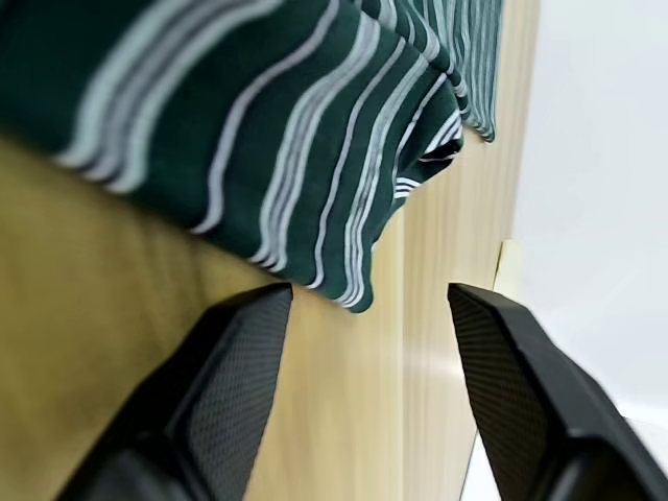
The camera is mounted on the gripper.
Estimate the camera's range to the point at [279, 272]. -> 10.1cm
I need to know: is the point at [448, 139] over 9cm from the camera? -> yes
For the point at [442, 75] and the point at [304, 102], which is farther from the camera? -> the point at [442, 75]
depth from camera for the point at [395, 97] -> 12.4cm
